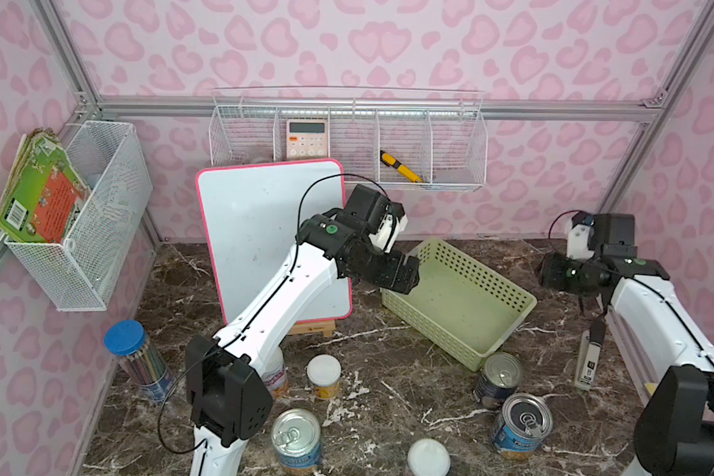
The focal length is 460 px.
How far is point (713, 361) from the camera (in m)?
0.487
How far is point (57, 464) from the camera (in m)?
0.873
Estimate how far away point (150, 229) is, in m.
1.220
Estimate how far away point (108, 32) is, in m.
0.868
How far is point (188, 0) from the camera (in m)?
0.834
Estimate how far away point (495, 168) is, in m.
1.113
